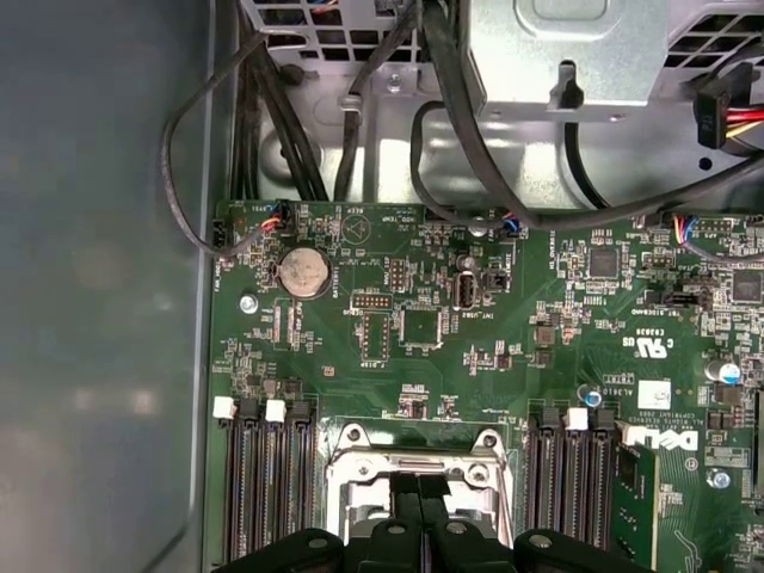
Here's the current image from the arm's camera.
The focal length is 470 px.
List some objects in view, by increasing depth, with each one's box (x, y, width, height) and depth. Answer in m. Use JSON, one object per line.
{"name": "silver screw", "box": [529, 535, 24, 14], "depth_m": 0.100}
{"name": "silver screw", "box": [446, 522, 21, 13], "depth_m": 0.109}
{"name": "black cable", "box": [424, 1, 340, 229], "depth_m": 0.123}
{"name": "black cable", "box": [333, 1, 85, 201], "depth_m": 0.167}
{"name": "black memory slot", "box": [585, 431, 30, 119], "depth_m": 0.185}
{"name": "black memory slot", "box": [561, 431, 29, 110], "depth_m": 0.188}
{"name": "silver screw", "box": [709, 470, 23, 19], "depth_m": 0.189}
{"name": "black memory slot", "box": [536, 429, 27, 101], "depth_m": 0.190}
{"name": "black memory slot", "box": [525, 426, 16, 104], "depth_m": 0.191}
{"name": "green motherboard", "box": [205, 202, 559, 371], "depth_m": 0.192}
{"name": "black memory slot", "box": [251, 421, 18, 129], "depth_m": 0.195}
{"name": "silver screw", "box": [239, 295, 20, 20], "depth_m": 0.197}
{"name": "black cable", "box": [563, 123, 47, 86], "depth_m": 0.199}
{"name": "black cable", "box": [253, 45, 75, 157], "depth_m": 0.201}
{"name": "silver screw", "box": [387, 74, 16, 20], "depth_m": 0.209}

